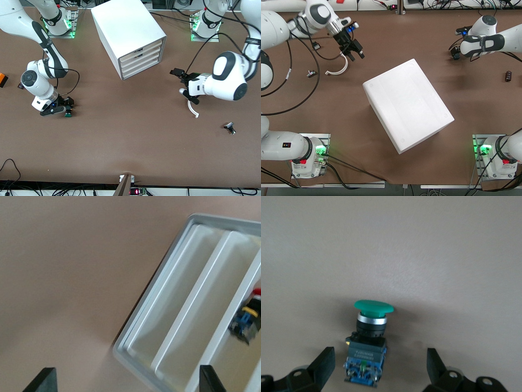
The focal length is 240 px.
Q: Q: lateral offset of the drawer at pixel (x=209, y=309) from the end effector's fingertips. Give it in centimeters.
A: right 11.1
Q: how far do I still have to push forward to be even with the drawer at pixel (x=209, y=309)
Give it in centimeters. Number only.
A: 21.6
